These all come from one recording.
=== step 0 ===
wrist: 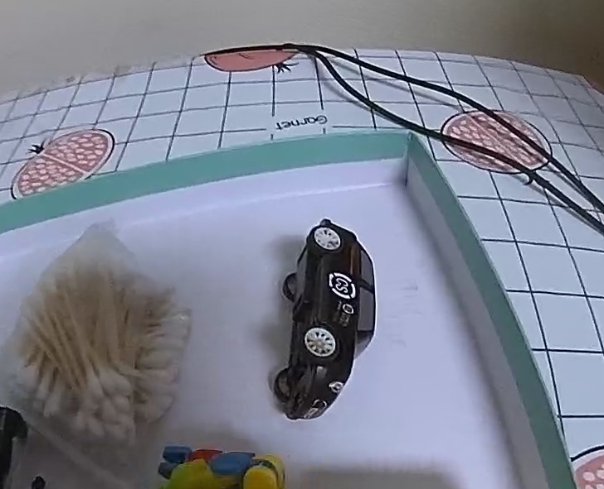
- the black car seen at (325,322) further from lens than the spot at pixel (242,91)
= no
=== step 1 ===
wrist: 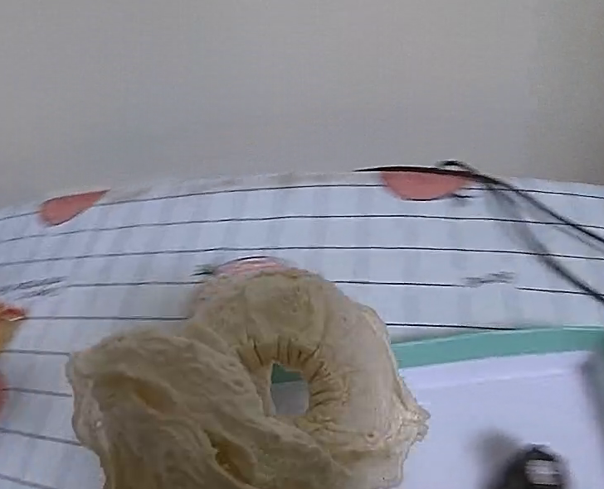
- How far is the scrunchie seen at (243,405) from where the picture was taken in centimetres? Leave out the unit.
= 9.6
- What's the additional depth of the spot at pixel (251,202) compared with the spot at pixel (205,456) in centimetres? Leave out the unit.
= 27.5
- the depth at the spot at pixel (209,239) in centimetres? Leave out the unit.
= 34.4
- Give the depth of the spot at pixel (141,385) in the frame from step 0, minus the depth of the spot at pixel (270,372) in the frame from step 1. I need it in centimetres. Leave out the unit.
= 4.7
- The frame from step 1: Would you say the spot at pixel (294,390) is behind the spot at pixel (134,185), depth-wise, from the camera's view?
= no
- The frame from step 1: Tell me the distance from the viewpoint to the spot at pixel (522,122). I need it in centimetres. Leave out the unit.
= 36.9
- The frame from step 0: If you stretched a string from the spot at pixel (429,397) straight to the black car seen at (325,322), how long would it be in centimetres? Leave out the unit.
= 5.1
